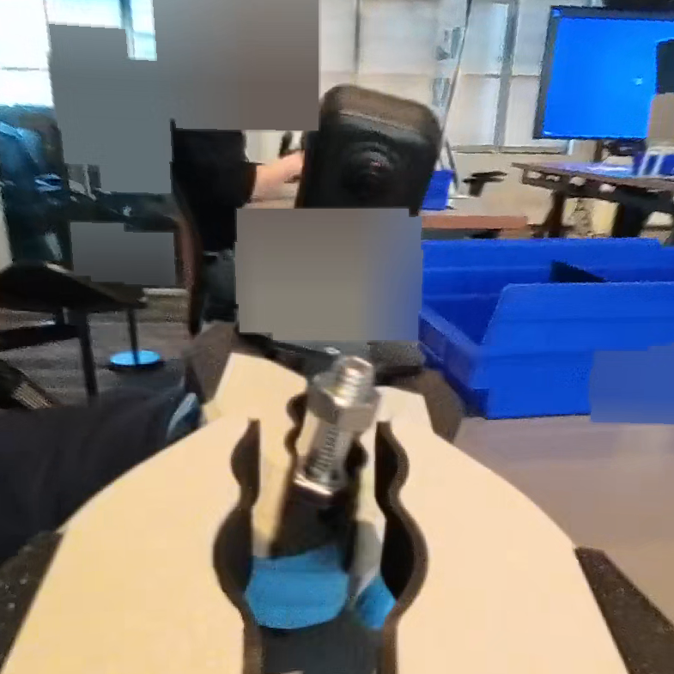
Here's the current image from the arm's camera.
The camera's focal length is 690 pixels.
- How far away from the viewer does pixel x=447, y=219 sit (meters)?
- Pixel x=447, y=219 sits about 1.894 m away.
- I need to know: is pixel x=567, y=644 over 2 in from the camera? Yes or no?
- yes
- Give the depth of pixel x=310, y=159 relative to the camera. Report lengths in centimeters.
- I'd estimate 26.6 cm.
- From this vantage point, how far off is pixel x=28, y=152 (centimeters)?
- About 453.8 cm.
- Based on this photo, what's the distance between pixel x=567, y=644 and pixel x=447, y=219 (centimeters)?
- 186.3 cm
